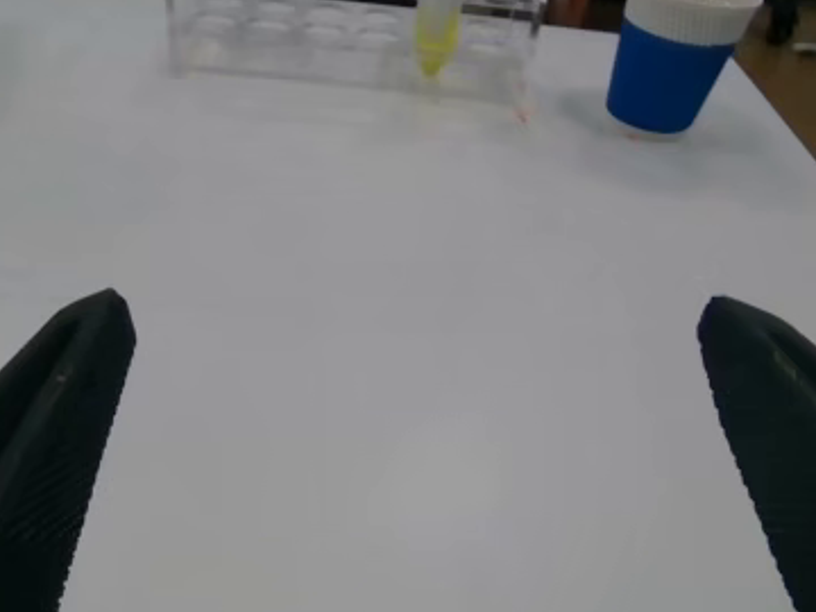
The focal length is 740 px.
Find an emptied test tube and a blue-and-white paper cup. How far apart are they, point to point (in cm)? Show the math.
Emptied test tube: pixel (440, 5), depth ~ 45.8 cm
Blue-and-white paper cup: pixel (692, 10), depth ~ 42.1 cm
Offset in the image plane ~ 14.3 cm
Depth offset = 45.8 - 42.1 = 3.7 cm
Straight-line distance = sqrt(offset in the image plane**2 + depth offset**2) = sqrt(14.3**2 + 3.7**2) = 14.8 cm
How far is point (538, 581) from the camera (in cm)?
24.8
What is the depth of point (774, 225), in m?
0.425
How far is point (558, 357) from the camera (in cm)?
32.9
